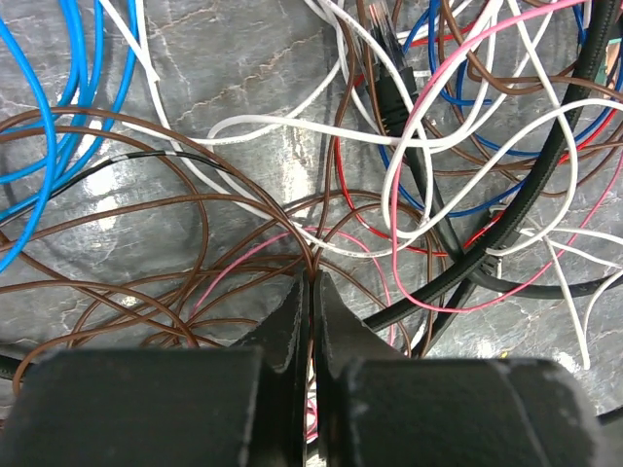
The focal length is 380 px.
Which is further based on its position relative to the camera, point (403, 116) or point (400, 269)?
point (400, 269)

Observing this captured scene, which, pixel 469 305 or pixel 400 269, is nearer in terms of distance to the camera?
pixel 400 269

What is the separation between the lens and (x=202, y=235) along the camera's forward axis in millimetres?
129

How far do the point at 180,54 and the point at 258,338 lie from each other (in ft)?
0.280

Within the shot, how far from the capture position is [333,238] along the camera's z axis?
0.494 feet

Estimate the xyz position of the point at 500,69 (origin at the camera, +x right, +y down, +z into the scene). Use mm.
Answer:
(69, -63, 143)

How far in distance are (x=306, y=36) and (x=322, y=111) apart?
0.024m

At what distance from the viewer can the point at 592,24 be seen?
0.125 meters

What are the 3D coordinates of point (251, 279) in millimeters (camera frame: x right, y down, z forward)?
(-25, 17, 144)

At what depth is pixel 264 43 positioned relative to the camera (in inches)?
4.65

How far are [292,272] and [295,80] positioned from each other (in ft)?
0.227

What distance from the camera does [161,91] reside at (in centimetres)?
11.4

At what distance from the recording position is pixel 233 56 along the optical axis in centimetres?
11.7

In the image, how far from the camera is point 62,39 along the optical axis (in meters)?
0.102

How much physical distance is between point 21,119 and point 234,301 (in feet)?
0.283

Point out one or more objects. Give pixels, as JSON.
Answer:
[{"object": "brown wire", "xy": [204, 227]}, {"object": "thicker black cable", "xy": [545, 175]}, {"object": "pink strand", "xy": [447, 65]}]

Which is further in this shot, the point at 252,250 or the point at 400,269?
the point at 400,269

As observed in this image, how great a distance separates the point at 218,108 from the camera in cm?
12.0
